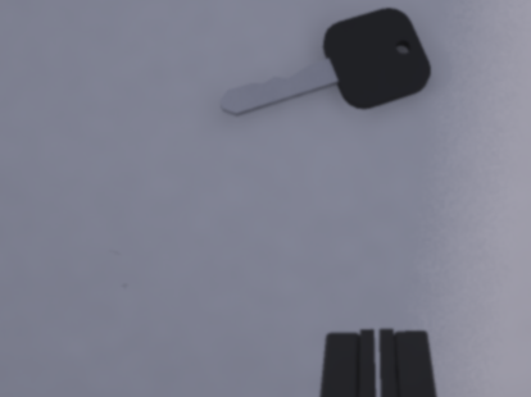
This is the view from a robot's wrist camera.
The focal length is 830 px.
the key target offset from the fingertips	7 mm to the left, 34 mm up and 97 mm forward
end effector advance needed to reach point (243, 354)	56 mm
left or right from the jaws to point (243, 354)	left
